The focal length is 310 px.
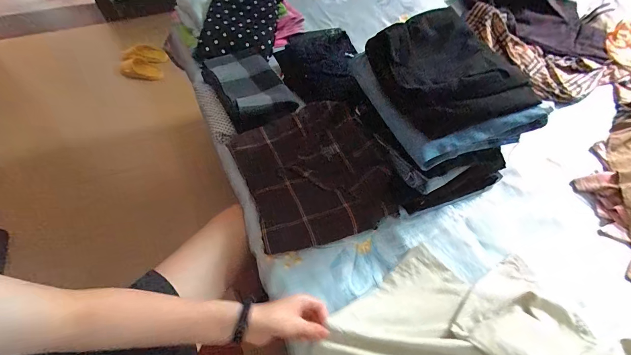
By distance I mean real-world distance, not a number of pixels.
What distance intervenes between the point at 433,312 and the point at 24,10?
2449 millimetres

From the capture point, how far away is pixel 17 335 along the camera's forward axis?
297 mm

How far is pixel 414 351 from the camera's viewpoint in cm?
43.1

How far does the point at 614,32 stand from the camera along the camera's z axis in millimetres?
926

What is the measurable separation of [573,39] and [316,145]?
877 millimetres

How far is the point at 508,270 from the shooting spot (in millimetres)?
534

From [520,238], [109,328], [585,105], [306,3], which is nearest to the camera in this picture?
[109,328]

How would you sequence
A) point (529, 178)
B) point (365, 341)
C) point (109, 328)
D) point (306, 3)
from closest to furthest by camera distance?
1. point (109, 328)
2. point (365, 341)
3. point (529, 178)
4. point (306, 3)

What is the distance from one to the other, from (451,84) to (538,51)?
23.38 inches

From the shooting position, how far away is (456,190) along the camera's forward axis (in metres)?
0.610

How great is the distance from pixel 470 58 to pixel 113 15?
6.472 feet

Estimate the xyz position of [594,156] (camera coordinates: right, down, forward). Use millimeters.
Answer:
(621, -46, 698)

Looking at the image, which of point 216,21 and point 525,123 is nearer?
point 525,123

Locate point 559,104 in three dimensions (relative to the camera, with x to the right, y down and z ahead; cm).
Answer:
(60.6, -18.2, 77.8)

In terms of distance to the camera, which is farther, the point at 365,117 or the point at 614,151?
the point at 614,151

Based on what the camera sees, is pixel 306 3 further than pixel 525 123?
Yes

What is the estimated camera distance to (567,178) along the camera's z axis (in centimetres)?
66.8

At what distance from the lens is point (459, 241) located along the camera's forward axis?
0.574m

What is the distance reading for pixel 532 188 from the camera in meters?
0.657

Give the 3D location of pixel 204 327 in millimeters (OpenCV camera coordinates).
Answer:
(-140, 188, 392)

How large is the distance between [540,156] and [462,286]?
1.292 ft

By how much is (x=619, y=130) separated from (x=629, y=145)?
0.050 metres

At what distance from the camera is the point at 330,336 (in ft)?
1.433
